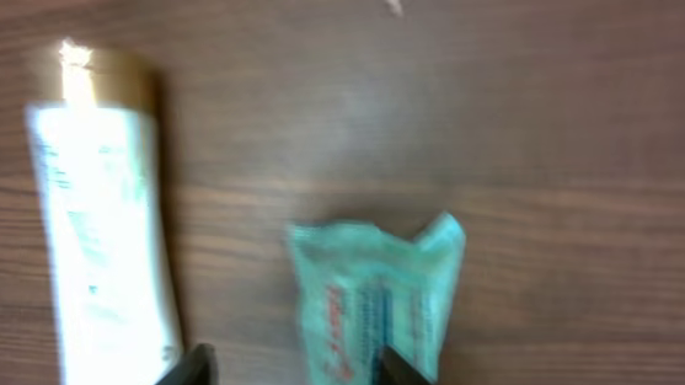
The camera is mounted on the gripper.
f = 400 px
Question: If this photo were mirrored left-to-right, would the white tube appear on the left or right of the crinkly green packet at pixel column 375, row 278?
Answer: Right

Question: Looking from the camera, on which side of the crinkly green packet at pixel column 375, row 278 would you fail to find the white tube, left or right?
Answer: Right

Question: If the photo were flipped upside down, which of the white tube or the crinkly green packet at pixel column 375, row 278 would end up nearer the top edge?
Answer: The crinkly green packet

